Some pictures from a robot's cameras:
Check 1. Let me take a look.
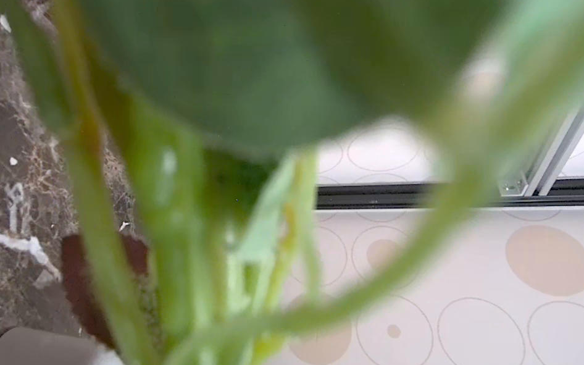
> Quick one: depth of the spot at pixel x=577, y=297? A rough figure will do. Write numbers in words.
Sixty-eight centimetres
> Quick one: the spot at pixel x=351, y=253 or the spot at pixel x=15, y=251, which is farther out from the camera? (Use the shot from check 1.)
The spot at pixel x=351, y=253
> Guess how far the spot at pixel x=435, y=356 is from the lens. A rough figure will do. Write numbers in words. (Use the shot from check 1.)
Sixty-five centimetres
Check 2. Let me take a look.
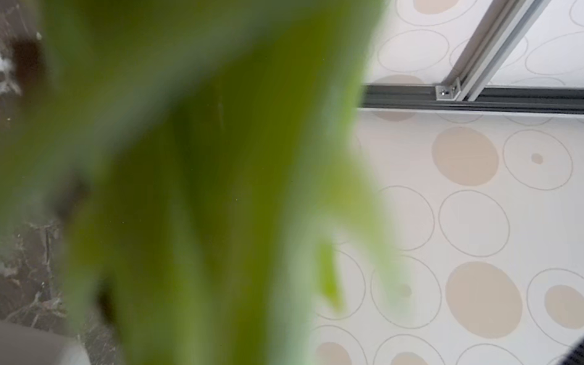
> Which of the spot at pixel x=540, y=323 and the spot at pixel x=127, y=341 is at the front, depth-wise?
The spot at pixel x=127, y=341
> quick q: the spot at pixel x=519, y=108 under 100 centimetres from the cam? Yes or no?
Yes
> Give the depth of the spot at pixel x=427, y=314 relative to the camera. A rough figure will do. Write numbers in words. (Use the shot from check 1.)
Sixty-eight centimetres
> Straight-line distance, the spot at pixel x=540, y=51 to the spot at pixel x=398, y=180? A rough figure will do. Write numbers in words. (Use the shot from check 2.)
Twenty-seven centimetres
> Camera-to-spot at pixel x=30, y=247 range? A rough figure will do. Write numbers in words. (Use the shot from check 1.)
Seventeen centimetres
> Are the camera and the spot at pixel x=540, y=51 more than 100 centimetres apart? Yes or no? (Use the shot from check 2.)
No
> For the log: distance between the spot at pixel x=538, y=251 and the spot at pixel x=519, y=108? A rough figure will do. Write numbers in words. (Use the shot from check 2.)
Twenty-three centimetres
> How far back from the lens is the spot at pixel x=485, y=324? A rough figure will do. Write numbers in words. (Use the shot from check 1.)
Sixty-seven centimetres
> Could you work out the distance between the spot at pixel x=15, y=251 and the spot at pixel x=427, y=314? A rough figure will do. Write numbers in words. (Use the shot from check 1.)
Sixty-two centimetres
